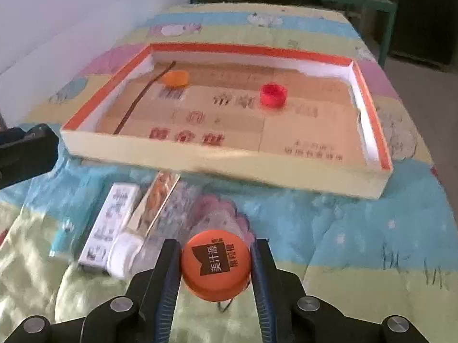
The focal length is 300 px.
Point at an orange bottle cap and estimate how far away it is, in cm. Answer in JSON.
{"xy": [215, 267], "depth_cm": 11.5}
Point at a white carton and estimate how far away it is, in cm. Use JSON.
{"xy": [108, 226], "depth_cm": 20.3}
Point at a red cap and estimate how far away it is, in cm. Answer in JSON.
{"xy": [274, 95], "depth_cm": 32.4}
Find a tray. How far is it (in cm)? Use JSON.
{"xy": [219, 164], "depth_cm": 23.6}
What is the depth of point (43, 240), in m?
0.20
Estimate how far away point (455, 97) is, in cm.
138.9
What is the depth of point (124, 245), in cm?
17.5
